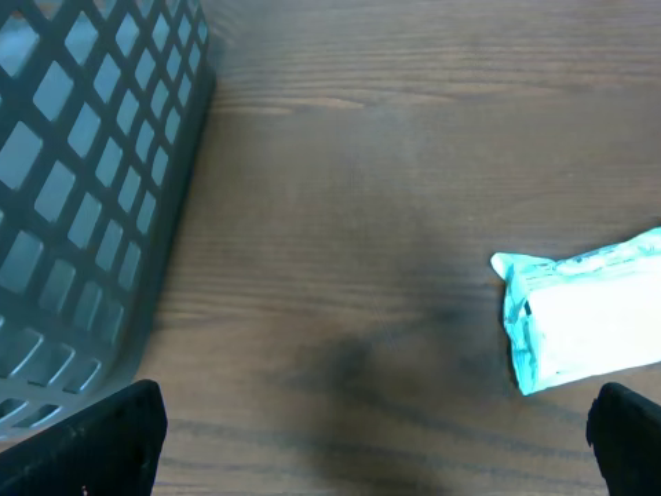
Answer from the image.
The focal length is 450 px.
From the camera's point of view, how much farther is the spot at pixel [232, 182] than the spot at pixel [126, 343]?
approximately 7.8 cm
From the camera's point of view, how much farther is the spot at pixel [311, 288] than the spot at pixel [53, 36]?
approximately 9.5 cm
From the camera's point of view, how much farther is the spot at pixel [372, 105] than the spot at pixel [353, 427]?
approximately 11.9 cm
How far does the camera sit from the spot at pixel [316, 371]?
approximately 26.4 cm
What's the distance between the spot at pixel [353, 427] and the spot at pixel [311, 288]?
approximately 8.9 cm
